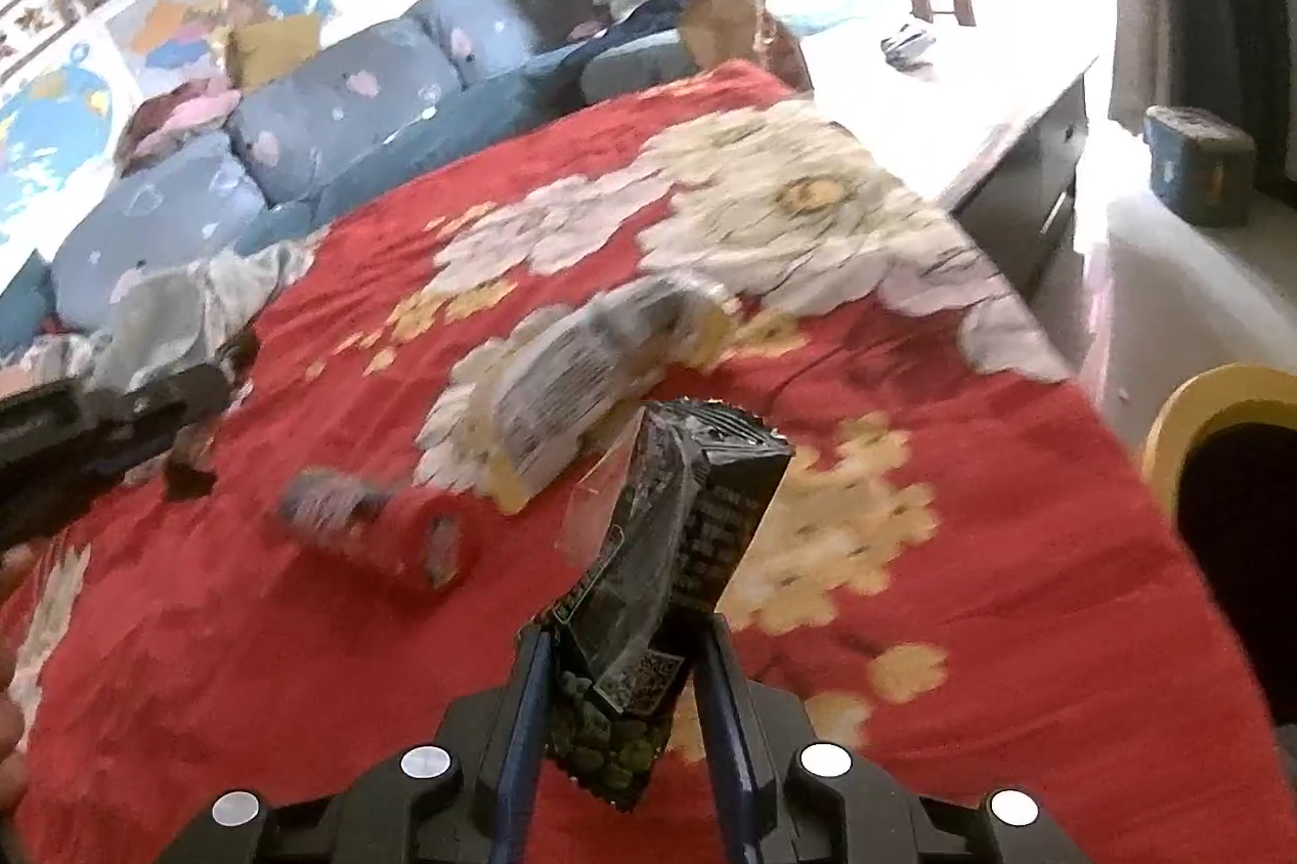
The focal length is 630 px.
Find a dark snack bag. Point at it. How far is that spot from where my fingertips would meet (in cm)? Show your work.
Where the fingertips would meet: at (619, 669), depth ≈ 12.9 cm
Dark snack bag: at (704, 465), depth ≈ 10.5 cm
Ahead = object depth - fingertip depth = 10.5 - 12.9 = -2.4 cm
Right of the fingertips ≈ 1.4 cm
Down from the fingertips ≈ -4.2 cm
Straight-line distance = sqrt(ahead^2 + right^2 + down^2) = sqrt((-2.4)^2 + 1.4^2 + (-4.2)^2) = 5.0 cm
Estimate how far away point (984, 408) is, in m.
0.168
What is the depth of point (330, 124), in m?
2.011
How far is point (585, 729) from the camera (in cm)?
11.0
